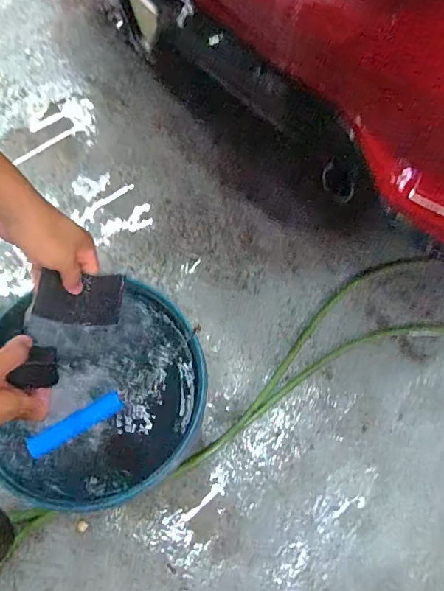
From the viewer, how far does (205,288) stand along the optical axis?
97.6cm

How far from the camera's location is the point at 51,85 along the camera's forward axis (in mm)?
1178

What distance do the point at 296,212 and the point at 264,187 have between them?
0.10 meters

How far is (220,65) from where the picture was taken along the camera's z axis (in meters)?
0.74

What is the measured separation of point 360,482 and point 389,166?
0.59m

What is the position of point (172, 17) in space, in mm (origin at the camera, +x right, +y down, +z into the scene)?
(-87, -494, 759)

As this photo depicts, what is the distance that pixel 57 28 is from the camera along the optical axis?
1.28 metres

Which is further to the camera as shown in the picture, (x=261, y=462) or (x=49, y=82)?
(x=49, y=82)

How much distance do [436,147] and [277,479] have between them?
2.111 feet

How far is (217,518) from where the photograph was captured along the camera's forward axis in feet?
2.60

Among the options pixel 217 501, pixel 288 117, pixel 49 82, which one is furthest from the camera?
pixel 49 82

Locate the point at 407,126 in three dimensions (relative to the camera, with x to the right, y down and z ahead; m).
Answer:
(0.264, -0.240, 0.607)

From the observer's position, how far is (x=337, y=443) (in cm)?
86.0

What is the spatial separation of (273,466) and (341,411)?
0.18 m

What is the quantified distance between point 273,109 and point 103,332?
0.47 metres

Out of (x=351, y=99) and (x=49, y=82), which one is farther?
(x=49, y=82)

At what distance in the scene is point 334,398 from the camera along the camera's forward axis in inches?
35.40

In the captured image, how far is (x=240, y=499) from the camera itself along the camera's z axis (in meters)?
0.81

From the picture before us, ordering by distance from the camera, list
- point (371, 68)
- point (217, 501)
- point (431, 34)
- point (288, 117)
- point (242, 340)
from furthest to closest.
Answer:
point (242, 340)
point (217, 501)
point (288, 117)
point (371, 68)
point (431, 34)

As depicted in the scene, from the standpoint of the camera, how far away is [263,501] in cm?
81.4

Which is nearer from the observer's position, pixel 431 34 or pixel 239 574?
pixel 431 34

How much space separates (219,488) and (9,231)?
0.62 m

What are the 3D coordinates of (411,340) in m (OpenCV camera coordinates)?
(0.424, 0.102, 0.958)
